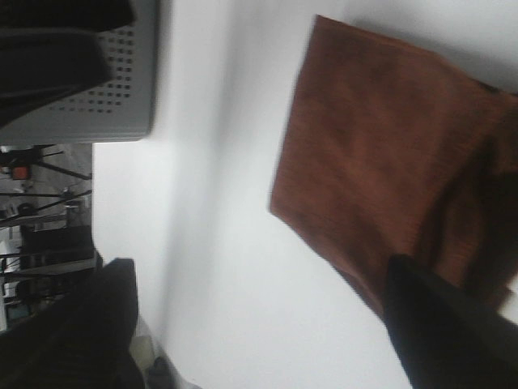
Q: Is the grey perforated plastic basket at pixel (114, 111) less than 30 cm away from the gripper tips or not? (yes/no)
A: no
